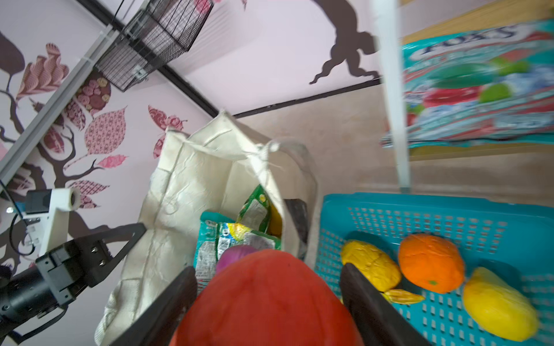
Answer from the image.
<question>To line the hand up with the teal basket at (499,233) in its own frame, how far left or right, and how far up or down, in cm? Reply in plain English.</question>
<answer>Move the gripper 26cm to the right and 8cm down.</answer>
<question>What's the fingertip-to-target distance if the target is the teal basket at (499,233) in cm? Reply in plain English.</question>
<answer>About 29cm.</answer>
